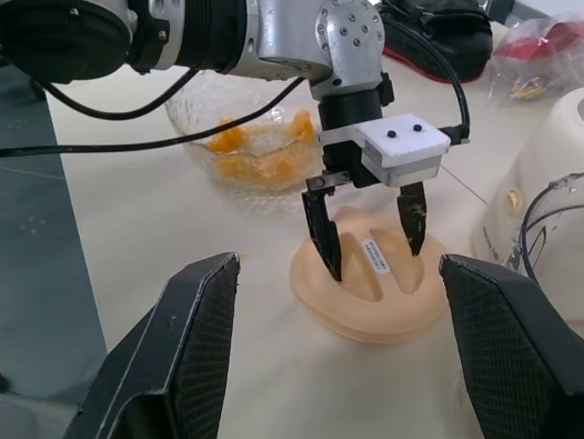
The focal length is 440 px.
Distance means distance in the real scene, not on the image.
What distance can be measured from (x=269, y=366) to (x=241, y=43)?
22.5 cm

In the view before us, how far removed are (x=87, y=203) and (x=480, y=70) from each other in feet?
1.829

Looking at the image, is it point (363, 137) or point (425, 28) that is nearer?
point (363, 137)

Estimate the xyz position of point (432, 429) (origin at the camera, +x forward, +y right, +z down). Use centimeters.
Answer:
(28.8, 9.6, 14.3)

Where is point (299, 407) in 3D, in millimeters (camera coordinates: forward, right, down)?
(302, 5, 132)

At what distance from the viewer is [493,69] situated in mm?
613

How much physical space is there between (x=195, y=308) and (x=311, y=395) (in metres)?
0.264

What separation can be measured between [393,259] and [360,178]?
0.091 m

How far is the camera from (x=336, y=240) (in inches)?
13.56

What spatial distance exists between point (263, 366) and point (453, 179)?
29.6 cm

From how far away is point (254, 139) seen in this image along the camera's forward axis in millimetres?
516

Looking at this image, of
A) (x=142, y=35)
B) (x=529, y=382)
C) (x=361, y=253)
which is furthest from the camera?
(x=361, y=253)

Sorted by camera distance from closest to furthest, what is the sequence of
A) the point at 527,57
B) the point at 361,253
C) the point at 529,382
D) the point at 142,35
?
the point at 529,382
the point at 142,35
the point at 361,253
the point at 527,57

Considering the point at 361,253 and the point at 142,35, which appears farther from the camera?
the point at 361,253

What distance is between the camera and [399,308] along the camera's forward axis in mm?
330

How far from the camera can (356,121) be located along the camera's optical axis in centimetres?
30.9

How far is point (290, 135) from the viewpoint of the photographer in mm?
517

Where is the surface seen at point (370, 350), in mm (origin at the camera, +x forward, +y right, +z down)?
(332, 61, 101)

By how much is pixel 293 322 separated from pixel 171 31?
22.5 cm

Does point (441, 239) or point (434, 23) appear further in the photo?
point (434, 23)

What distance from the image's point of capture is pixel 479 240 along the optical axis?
394 mm

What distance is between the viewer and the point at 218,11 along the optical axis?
0.260 m

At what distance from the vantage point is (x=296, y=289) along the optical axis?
0.351 meters
